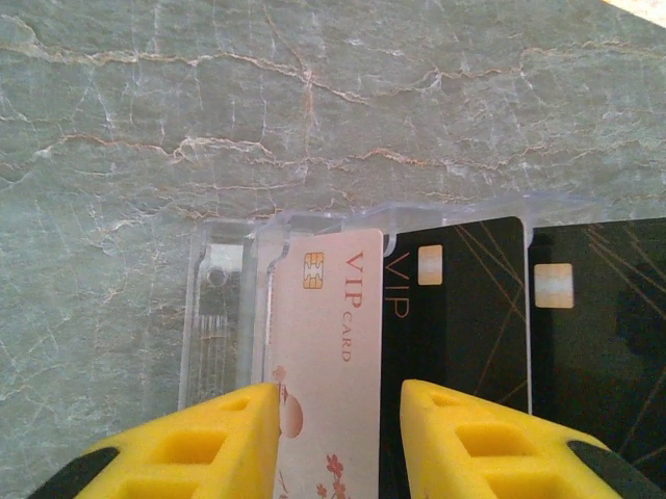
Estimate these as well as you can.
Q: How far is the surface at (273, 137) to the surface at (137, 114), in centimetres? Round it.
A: 5 centimetres or so.
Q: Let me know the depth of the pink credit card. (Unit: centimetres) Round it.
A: Looks like 10 centimetres.
